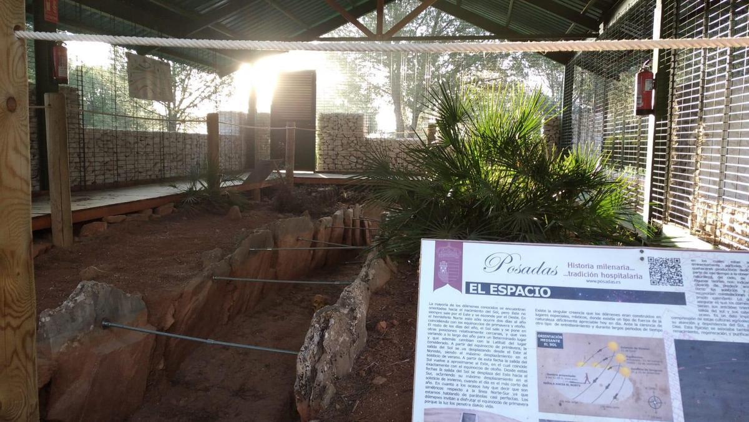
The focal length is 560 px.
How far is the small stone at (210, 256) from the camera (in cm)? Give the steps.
Opposite edges: (201, 262), (223, 251)
Physical span ≈ 22.3 cm
Span in pixels = √((223 - 201)² + (262 - 251)²) = 25 px
Depth = focal length · physical span / span in pixels = 560 · 22.3 / 25 = 499.5 cm
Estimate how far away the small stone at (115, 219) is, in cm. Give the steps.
Opposite edges: (102, 220), (126, 217)
Physical span ≈ 26.9 cm
Span in pixels = √((126 - 102)² + (220 - 217)²) = 24 px
Depth = focal length · physical span / span in pixels = 560 · 26.9 / 24 = 627.7 cm
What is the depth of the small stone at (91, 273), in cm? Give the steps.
Opposite edges: (81, 280), (103, 270)
Physical span ≈ 18.9 cm
Span in pixels = √((103 - 81)² + (280 - 270)²) = 24 px
Depth = focal length · physical span / span in pixels = 560 · 18.9 / 24 = 441.0 cm
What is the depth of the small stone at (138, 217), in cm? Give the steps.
Opposite edges: (127, 217), (149, 217)
Physical span ≈ 25.9 cm
Span in pixels = 149 - 127 = 22 px
Depth = focal length · physical span / span in pixels = 560 · 25.9 / 22 = 659.3 cm
